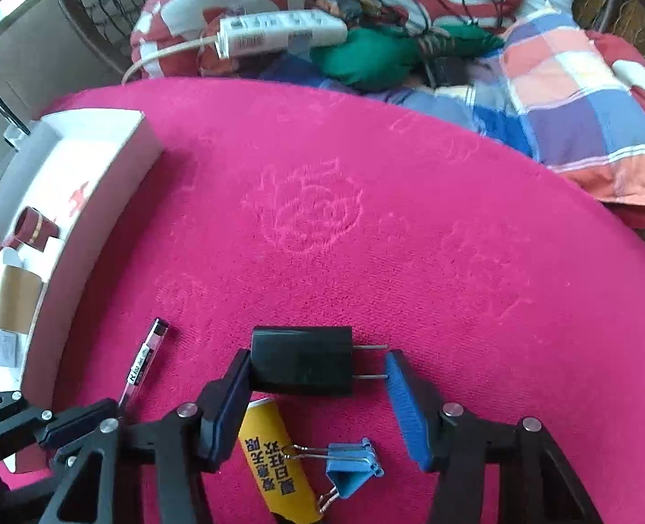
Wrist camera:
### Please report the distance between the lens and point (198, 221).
15.4 cm

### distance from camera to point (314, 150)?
16.7 cm

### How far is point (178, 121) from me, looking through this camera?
19.1 cm

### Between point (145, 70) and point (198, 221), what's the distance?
24.0 cm

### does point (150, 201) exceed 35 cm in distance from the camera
no

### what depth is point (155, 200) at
16.3 cm

